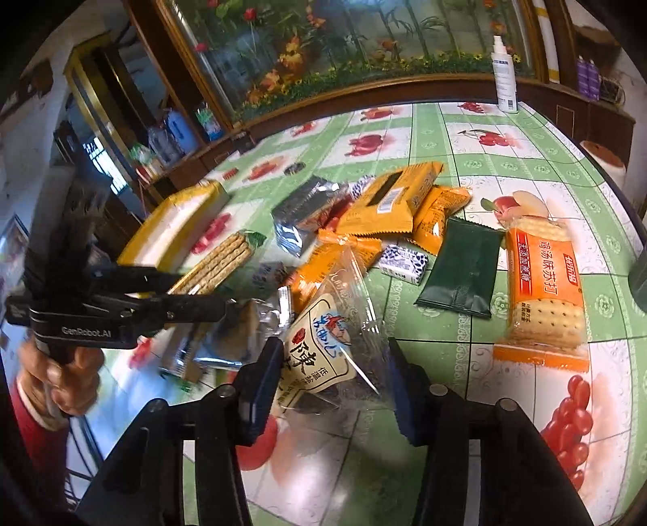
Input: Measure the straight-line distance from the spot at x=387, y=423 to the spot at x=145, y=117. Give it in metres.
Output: ~2.586 metres
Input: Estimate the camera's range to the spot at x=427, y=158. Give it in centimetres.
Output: Maybe 27.9 centimetres.
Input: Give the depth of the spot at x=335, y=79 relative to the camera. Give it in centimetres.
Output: 97.2 centimetres.
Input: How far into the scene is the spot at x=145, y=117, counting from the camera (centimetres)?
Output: Somewhere near 138.7 centimetres.
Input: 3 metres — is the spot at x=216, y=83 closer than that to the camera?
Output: yes
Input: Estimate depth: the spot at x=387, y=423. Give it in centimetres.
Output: That's 12.2 centimetres.
